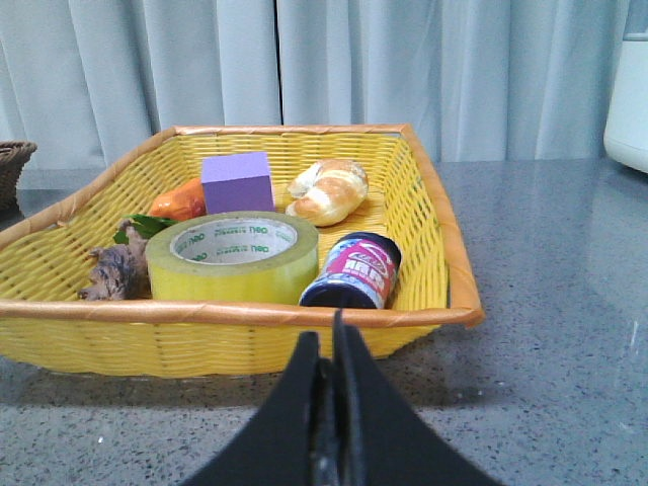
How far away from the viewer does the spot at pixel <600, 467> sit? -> Somewhere near 21.5 centimeters.
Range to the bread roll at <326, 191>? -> 45.6 centimeters from the camera.
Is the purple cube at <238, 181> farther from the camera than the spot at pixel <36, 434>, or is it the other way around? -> The purple cube at <238, 181>.
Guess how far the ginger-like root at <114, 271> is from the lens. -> 33.3 centimeters or so.
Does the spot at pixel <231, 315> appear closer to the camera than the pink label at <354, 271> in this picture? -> Yes
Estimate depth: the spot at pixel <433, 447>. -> Looks like 6.9 centimeters.
